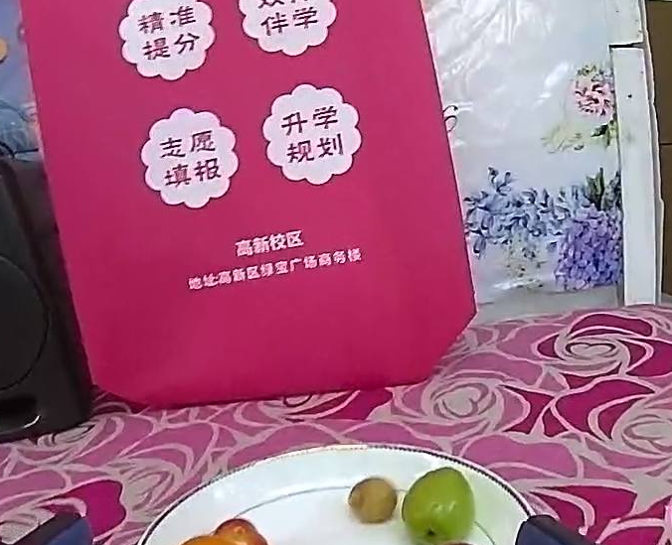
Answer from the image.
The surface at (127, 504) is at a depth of 440 mm.
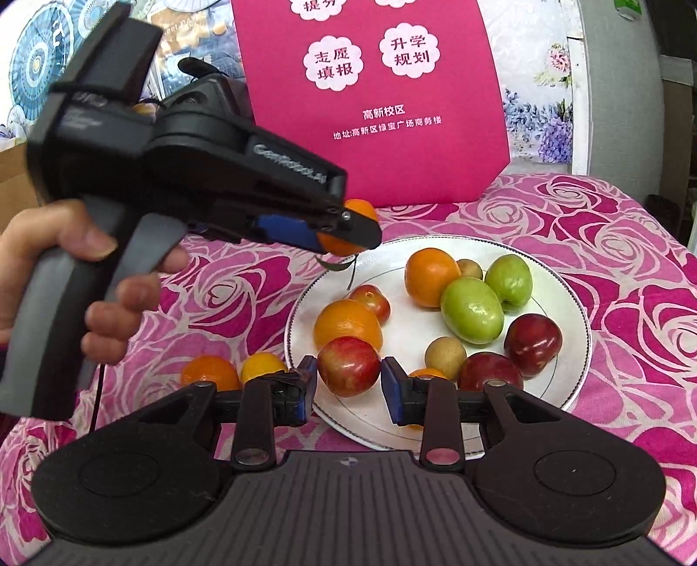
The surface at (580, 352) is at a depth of 153 mm.
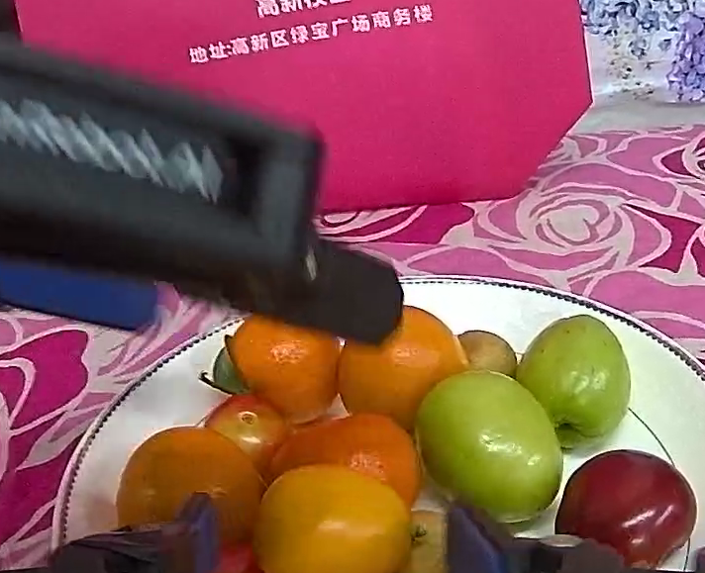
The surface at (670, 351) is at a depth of 227 mm.
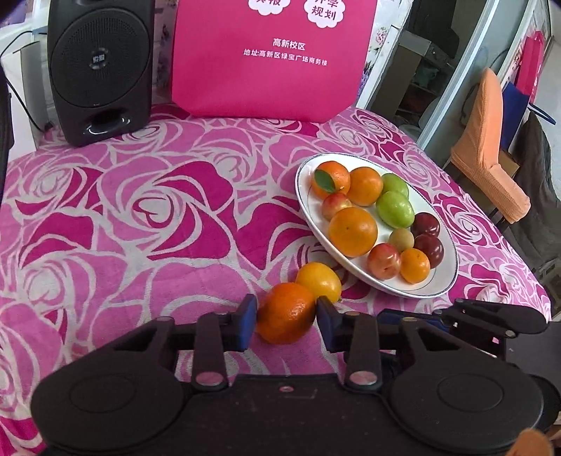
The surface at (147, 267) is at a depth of 169 mm.
